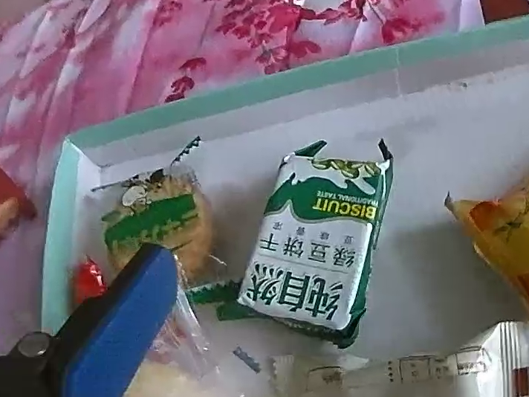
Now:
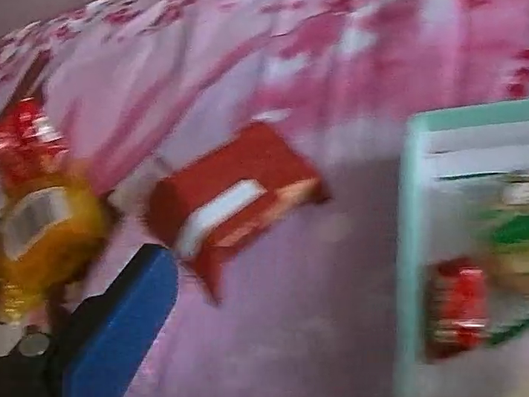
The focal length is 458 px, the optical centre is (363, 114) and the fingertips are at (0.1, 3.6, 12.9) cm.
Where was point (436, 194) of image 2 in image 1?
[91, 202]
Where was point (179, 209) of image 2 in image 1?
out of view
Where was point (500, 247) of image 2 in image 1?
[112, 246]
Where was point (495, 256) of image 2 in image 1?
[112, 254]
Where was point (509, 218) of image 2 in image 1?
[120, 219]
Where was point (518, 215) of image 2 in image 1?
[127, 215]
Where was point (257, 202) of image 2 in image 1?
out of view
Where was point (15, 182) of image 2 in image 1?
out of view
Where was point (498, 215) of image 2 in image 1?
[112, 217]
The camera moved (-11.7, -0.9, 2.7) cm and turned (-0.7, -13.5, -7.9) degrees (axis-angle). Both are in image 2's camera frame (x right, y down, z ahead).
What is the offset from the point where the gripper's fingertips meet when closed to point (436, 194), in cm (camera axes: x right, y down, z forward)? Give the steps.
Match in image 1: (91, 202)
Lens distortion: too large to triangulate
Depth ≈ 18.8 cm
Right of the camera = (x - centre x) × depth / focal length = (436 - 363) × 18.8 / 458 = 3.0 cm
Down from the camera = (y - centre y) × depth / focal length = (194 - 114) × 18.8 / 458 = 3.3 cm
Offset = (right, down, depth) - fingertips = (3.0, 3.3, 18.8) - (0.1, 3.6, 12.9) = (2.9, -0.3, 5.9) cm
Between the fingers? no
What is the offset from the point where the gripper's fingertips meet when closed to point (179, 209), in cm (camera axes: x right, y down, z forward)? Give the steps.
Match in image 1: out of view, so can't triangulate
Depth ≈ 16.8 cm
Right of the camera ≈ -7.3 cm
Down from the camera ≈ 3.7 cm
Offset = (right, down, depth) - fingertips = (-7.3, 3.7, 16.8) - (0.1, 3.6, 12.9) = (-7.4, 0.1, 3.9) cm
Between the fingers? no
